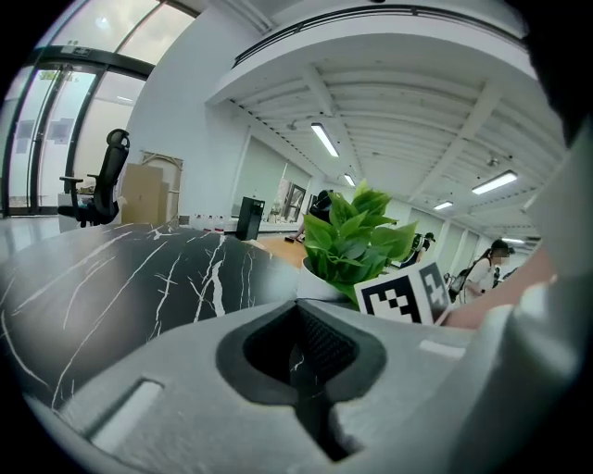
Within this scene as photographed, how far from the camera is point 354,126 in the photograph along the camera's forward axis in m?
2.141

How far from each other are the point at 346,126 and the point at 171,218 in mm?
3647

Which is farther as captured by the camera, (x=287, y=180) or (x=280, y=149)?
(x=287, y=180)

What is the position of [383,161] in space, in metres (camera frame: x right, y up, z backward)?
(2.220, 1.882, -3.050)

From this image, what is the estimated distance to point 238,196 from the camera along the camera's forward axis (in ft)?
11.118

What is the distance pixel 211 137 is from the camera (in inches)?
87.02

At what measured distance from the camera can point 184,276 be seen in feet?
0.765

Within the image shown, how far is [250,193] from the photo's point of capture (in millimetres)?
3686

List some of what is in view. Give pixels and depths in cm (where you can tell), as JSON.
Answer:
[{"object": "dark box", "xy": [248, 219], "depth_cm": 327.3}, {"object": "plant", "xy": [352, 236]}, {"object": "cardboard box", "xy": [149, 190]}, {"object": "office chair", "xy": [97, 180]}]

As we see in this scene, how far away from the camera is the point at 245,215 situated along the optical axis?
3.313 m

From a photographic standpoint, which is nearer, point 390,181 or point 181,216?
point 181,216

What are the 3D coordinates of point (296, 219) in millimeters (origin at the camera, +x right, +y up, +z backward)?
(-2, 567, -5459)

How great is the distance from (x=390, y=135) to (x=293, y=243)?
2.602 m

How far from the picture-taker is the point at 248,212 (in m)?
3.241

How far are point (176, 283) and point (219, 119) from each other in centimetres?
337.5

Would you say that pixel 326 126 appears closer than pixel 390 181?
Yes

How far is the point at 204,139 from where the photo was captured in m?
2.112

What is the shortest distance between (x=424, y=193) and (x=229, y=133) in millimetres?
5666
